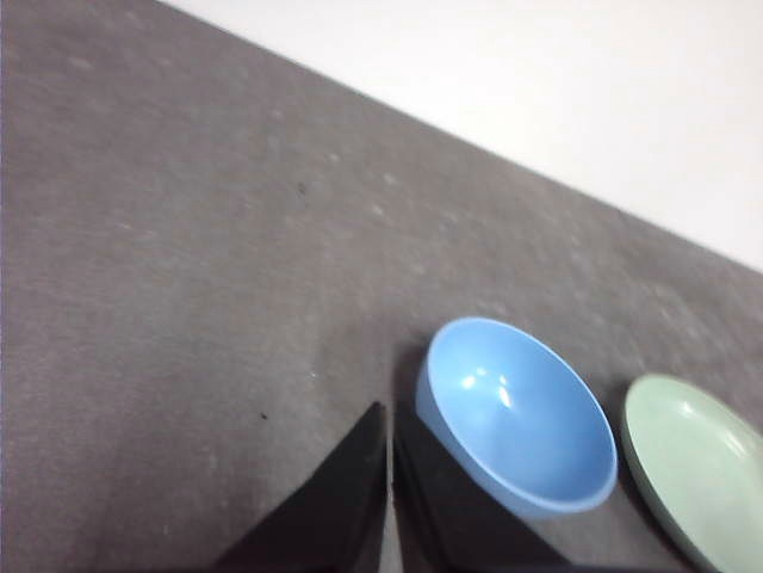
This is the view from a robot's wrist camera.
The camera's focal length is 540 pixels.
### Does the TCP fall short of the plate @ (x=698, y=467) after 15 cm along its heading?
yes

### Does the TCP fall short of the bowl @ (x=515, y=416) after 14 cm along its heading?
yes

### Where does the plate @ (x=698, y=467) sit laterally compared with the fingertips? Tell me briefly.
It comes to 26 cm to the right.

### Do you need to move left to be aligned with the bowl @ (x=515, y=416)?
no

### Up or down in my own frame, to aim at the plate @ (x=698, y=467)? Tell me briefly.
Down, in its own frame.

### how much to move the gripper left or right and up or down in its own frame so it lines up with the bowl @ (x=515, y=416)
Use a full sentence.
The gripper should go 9 cm to the right and 15 cm down.

